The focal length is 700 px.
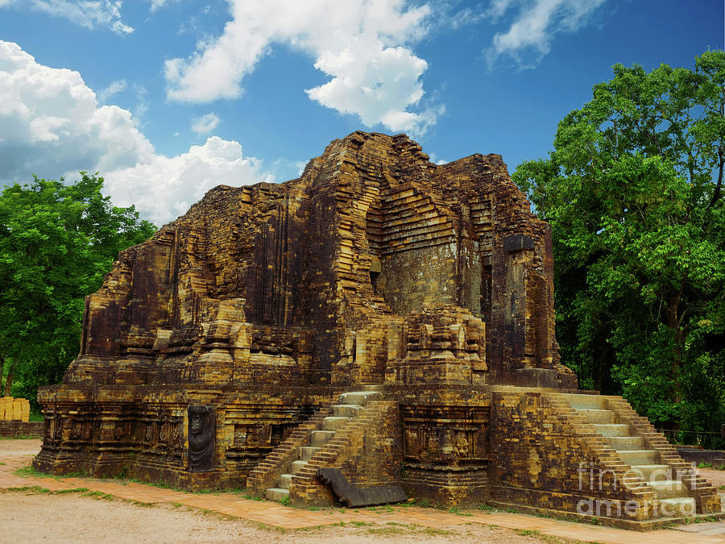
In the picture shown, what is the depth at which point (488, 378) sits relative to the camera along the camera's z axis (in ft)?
46.0

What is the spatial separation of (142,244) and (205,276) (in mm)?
2600

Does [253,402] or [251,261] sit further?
[251,261]

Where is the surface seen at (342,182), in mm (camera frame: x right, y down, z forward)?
(-433, -1961, 15250)

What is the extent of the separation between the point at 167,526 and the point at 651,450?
748 cm

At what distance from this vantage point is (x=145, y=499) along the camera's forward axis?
11.2 m

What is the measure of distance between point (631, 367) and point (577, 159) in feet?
23.6

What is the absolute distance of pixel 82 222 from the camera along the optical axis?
29703 mm

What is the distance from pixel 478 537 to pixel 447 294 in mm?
6833

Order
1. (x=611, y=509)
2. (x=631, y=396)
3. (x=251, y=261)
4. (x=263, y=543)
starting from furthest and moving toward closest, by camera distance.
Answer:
(x=631, y=396), (x=251, y=261), (x=611, y=509), (x=263, y=543)

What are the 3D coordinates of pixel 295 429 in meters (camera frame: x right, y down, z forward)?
(-1.21, 2.83, 12.55)

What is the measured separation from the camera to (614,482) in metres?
9.54

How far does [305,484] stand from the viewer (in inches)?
402

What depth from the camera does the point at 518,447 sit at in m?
10.7

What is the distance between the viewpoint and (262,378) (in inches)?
545

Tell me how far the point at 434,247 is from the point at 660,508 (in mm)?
7306

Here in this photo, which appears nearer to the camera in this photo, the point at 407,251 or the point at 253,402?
the point at 253,402

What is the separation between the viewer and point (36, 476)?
14.0 metres

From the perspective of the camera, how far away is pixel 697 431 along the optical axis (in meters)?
21.6

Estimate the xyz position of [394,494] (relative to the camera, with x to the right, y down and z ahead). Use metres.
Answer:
(0.49, 3.43, 10.73)

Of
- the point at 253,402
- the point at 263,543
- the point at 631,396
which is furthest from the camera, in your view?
the point at 631,396

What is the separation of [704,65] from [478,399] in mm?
18428

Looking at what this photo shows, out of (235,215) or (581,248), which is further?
(581,248)
